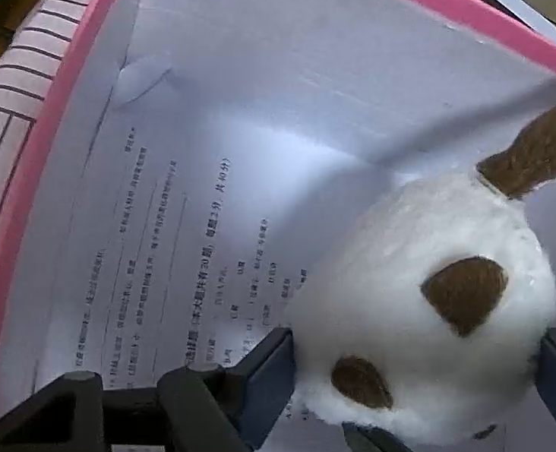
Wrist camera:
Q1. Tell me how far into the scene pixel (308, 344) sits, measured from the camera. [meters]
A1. 0.148 m

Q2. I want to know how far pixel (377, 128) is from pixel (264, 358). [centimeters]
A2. 12.7 cm

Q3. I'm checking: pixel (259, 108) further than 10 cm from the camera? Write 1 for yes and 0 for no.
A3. 1

